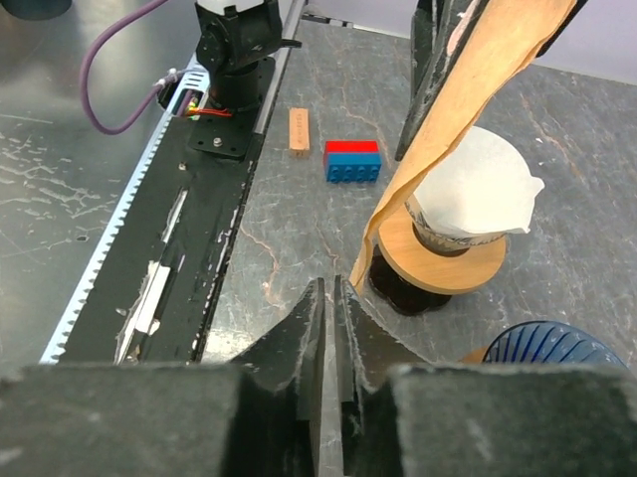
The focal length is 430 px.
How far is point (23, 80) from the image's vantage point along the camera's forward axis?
55.9 centimetres

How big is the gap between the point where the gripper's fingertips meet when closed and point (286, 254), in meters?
0.322

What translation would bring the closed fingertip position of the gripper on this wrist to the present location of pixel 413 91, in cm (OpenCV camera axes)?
(3.5, -7.8, 2.7)

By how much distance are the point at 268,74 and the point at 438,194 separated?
1.148ft

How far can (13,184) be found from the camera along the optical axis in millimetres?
477

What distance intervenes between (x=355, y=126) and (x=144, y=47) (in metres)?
0.325

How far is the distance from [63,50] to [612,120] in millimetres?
815

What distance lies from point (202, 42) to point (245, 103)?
0.313ft

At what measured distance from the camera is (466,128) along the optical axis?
10.6 cm

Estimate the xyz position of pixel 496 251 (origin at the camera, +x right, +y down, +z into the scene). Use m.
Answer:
(0.161, 0.012, 0.382)

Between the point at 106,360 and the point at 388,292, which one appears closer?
the point at 106,360

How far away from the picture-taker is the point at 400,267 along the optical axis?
14.37 inches

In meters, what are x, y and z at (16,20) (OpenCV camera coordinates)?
(-0.424, -0.307, 0.618)

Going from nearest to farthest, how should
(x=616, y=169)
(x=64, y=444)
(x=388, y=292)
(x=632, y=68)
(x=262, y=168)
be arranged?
1. (x=64, y=444)
2. (x=388, y=292)
3. (x=262, y=168)
4. (x=616, y=169)
5. (x=632, y=68)

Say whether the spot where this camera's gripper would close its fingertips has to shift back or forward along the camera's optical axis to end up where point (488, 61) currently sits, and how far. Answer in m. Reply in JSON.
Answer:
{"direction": "back", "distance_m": 0.042}

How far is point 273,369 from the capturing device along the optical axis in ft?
0.246

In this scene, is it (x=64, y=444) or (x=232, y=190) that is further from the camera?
(x=232, y=190)

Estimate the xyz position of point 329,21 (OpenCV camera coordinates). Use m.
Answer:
(0.020, -0.372, 0.734)

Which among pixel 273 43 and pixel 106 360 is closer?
pixel 106 360

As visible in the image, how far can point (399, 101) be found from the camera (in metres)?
0.619

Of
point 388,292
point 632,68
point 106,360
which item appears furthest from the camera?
point 632,68

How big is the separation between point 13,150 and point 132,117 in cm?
13.6

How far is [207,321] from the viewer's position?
1.383 feet

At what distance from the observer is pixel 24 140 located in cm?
50.9

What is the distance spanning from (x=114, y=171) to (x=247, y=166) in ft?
0.492

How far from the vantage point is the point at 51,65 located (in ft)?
1.905

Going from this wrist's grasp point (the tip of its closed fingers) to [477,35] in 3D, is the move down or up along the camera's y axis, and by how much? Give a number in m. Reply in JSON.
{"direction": "up", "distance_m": 0.078}
